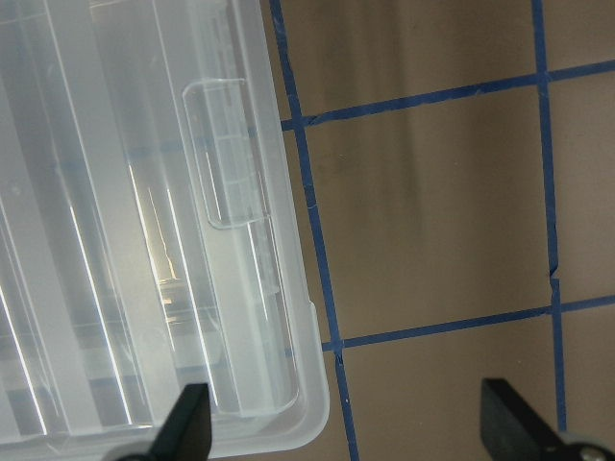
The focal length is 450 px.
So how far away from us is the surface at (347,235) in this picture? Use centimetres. 45.9
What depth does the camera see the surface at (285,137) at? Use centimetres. 43.8
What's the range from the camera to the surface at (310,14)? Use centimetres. 41.3
